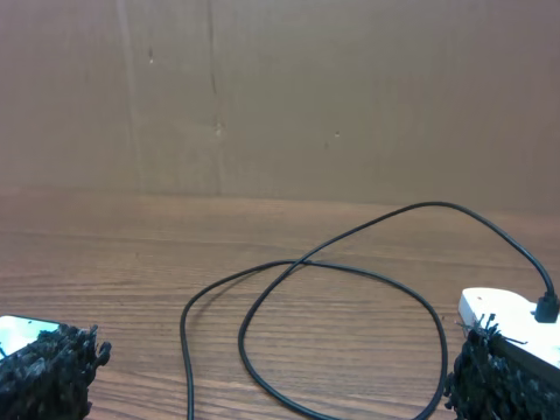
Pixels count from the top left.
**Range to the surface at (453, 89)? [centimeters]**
54.3 cm

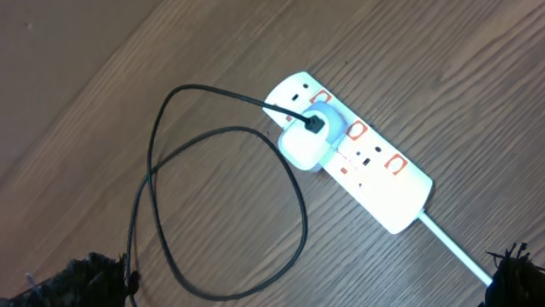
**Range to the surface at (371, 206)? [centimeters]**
37.2 cm

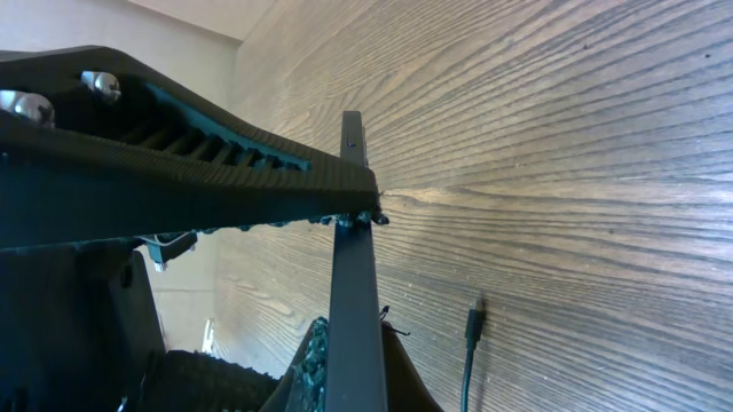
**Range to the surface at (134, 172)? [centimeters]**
6.2 cm

